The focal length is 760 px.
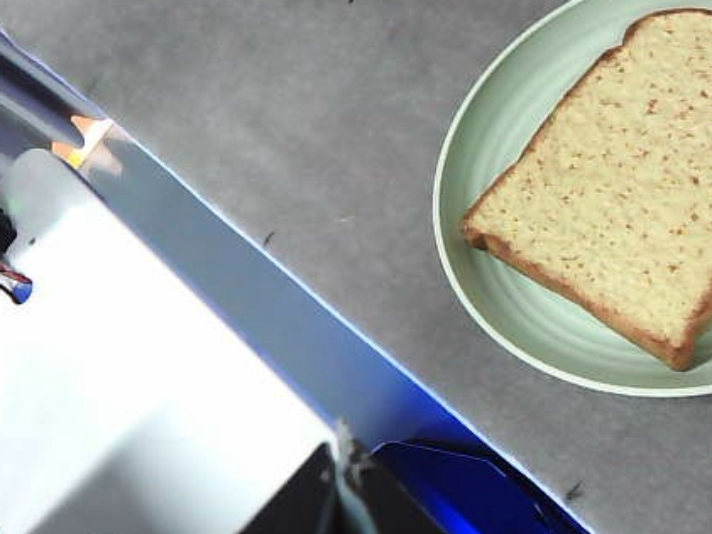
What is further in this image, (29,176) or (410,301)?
(29,176)

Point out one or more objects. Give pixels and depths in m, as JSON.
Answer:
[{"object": "plate", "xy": [481, 146], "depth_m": 0.387}]

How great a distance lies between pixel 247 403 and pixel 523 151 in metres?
0.193

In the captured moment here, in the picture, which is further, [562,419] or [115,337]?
[115,337]

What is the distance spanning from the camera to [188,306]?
0.451 metres

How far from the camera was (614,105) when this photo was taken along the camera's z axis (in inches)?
13.81

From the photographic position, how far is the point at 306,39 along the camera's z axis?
1.586ft

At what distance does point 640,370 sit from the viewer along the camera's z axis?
32.2 cm

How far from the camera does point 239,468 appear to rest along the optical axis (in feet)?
1.299

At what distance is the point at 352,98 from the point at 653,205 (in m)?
0.191

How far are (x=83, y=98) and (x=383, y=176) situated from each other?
273 mm

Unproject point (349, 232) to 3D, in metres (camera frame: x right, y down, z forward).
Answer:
(-0.004, -0.019, 0.417)

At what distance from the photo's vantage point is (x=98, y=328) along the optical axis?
0.477 meters

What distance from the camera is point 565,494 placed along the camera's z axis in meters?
0.320

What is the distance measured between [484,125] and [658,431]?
0.168 meters

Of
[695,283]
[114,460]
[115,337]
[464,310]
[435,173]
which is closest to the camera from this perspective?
[695,283]

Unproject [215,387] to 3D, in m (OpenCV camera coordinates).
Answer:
(-0.079, 0.068, 0.421)

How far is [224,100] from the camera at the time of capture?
49.9 cm
